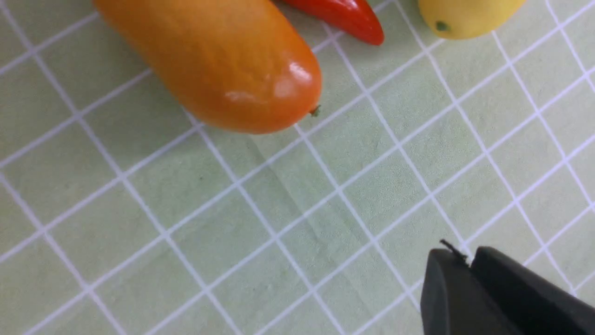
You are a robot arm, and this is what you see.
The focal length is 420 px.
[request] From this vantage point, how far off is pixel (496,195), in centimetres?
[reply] It's roughly 29 cm from the lens.
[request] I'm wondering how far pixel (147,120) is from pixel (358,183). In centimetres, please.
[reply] My estimate is 13 cm.
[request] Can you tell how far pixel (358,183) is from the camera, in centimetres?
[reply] Roughly 27 cm from the viewpoint.
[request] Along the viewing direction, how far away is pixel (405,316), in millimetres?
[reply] Roughly 274 mm from the viewpoint.
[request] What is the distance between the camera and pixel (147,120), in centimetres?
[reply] Pixel (147,120) sits about 24 cm away.
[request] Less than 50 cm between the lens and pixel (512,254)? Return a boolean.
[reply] True
